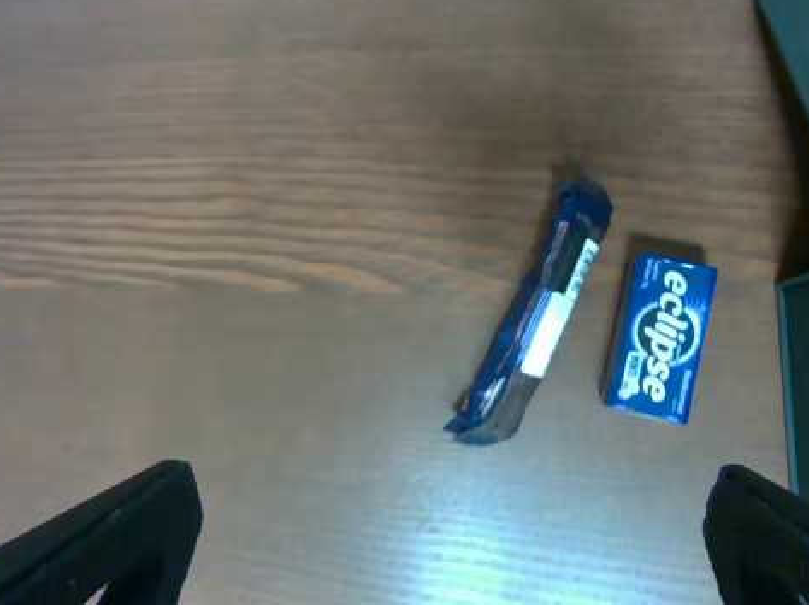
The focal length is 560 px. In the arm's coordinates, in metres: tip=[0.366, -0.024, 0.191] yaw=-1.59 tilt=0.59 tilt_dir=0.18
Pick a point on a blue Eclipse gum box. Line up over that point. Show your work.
Blue Eclipse gum box: pixel (654, 363)
Going straight down, the gripper lands at: (492, 409)
Gap right in the image ≈ 0.076 m
Gap up in the image ≈ 0.022 m
Image right, in the arm's axes = (cos(yaw), sin(yaw)) = (cos(-1.59), sin(-1.59)) = (-0.019, -1.000)
Image up, in the arm's axes = (-sin(yaw), cos(yaw)) = (1.000, -0.019)
Move = gap right · image right + gap up · image up = 0.076 · (-0.019, -1.000) + 0.022 · (1.000, -0.019) = (0.021, -0.076) m
Target = tip + move = (0.366, -0.024) + (0.021, -0.076) = (0.387, -0.100) m
Length of the move = √(0.021² + (-0.076)²) = 0.079 m
Lined up before the move (within 0.02 m)? 0.079 ≥ 0.02, so no
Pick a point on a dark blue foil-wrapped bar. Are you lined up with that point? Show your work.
Dark blue foil-wrapped bar: pixel (486, 419)
Going straight down, the gripper lands at: (492, 409)
Gap right in the image ≈ -0.003 m
Gap up in the image ≈ -0.005 m
Image right, in the arm's axes = (cos(yaw), sin(yaw)) = (cos(-1.59), sin(-1.59)) = (-0.019, -1.000)
Image up, in the arm's axes = (-sin(yaw), cos(yaw)) = (1.000, -0.019)
Move = gap right · image right + gap up · image up = -0.003 · (-0.019, -1.000) + (-0.005) · (1.000, -0.019) = (-0.005, 0.003) m
Target = tip + move = (0.366, -0.024) + (-0.005, 0.003) = (0.361, -0.021) m
Length of the move = √((-0.005)² + 0.003²) = 0.006 m
Lined up (within 0.02 m)? 0.006 < 0.02, so yes
